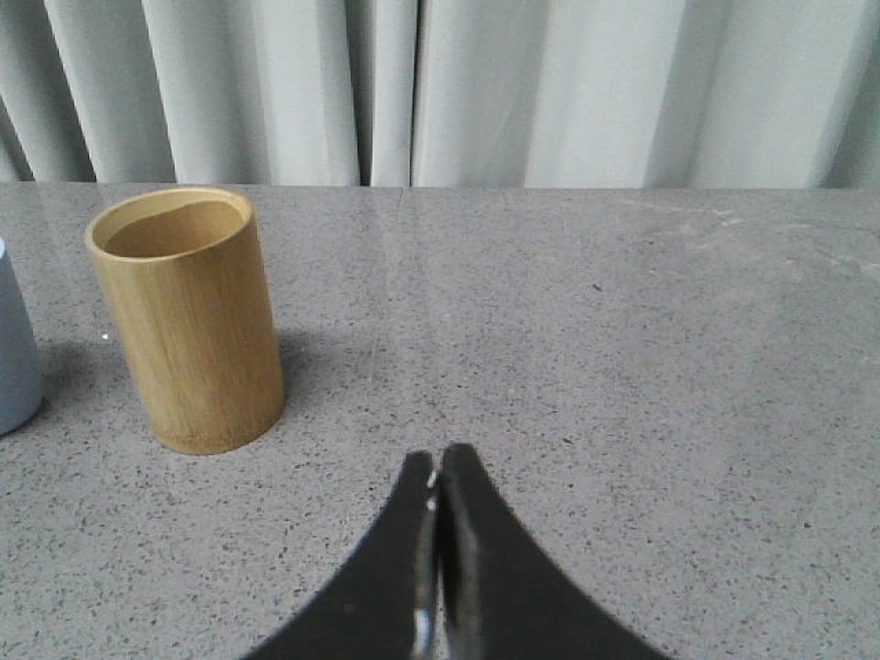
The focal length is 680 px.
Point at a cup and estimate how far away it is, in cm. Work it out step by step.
Pixel: (224, 381)
Edge pixels: (158, 190), (243, 445)
Size in pixels = √((243 - 158)² + (445 - 190)²) = 269 px
Real size ≈ 14.8 cm
Depth = focal length × real size / size in pixels = 680 × 14.8 / 269 = 37.4 cm
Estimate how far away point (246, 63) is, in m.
0.651
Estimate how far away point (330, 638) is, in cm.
6.3
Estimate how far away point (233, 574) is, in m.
0.321
